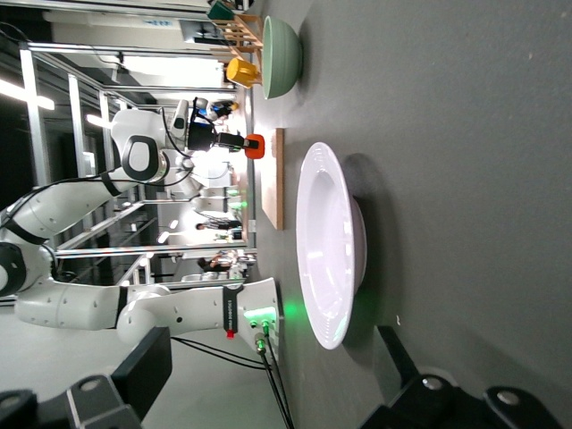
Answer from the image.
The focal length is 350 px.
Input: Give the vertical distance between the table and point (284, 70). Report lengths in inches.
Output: 1.3 in
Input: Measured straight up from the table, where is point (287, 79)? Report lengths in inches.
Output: 1.0 in
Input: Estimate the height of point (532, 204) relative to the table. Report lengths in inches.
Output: 0.0 in
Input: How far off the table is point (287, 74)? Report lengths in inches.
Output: 1.1 in
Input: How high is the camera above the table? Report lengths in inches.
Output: 5.3 in
